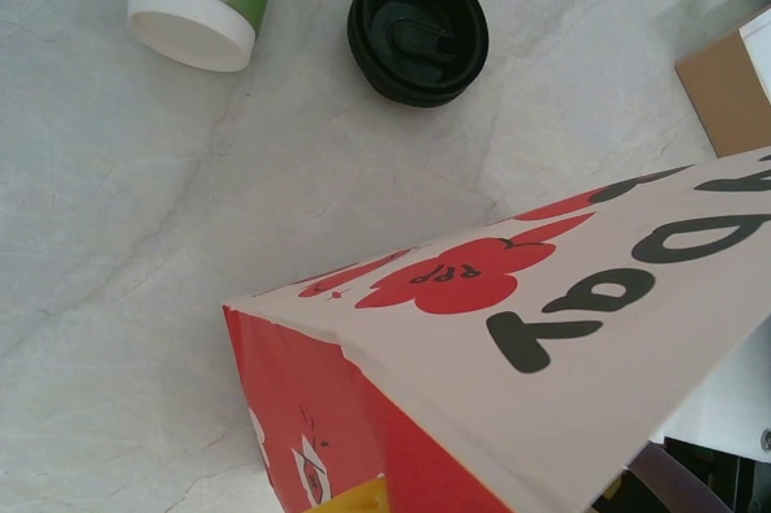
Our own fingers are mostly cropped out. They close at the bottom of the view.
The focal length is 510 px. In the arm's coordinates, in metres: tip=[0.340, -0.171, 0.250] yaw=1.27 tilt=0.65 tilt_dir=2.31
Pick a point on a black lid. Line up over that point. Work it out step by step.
Black lid: pixel (421, 51)
Spot straight below the gripper: (275, 407)
Error right in the picture ≈ 0.086 m
Error up in the picture ≈ 0.228 m
Picture right, in the arm's axes = (cos(yaw), sin(yaw)) = (cos(1.27), sin(1.27)) = (0.296, 0.955)
Picture up, in the arm's axes = (-sin(yaw), cos(yaw)) = (-0.955, 0.296)
Move = error right × picture right + error up × picture up = 0.086 × (0.296, 0.955) + 0.228 × (-0.955, 0.296) = (-0.192, 0.150) m
Target = tip + move = (0.340, -0.171) + (-0.192, 0.150) = (0.148, -0.021) m
Length of the move = √((-0.192)² + 0.150²) = 0.244 m
Lined up already (within 0.02 m)? 0.244 ≥ 0.02, so no
